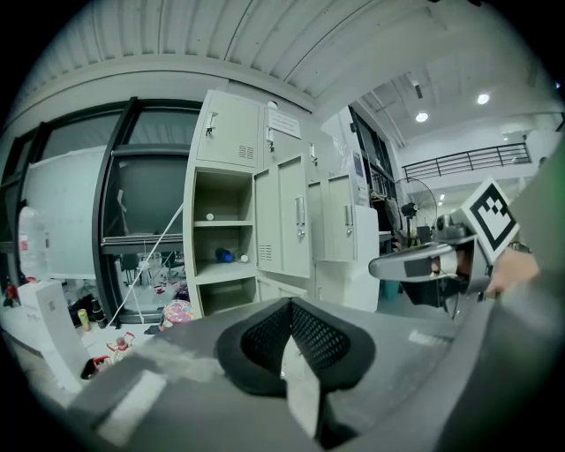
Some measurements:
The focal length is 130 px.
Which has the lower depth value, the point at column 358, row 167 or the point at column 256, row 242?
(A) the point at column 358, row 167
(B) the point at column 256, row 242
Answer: (B)
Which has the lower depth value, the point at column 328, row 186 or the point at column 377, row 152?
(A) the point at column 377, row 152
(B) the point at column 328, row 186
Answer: (B)
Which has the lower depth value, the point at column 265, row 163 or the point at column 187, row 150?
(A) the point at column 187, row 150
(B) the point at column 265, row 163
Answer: (B)
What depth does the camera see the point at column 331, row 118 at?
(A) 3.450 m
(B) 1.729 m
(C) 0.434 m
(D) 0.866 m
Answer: (B)
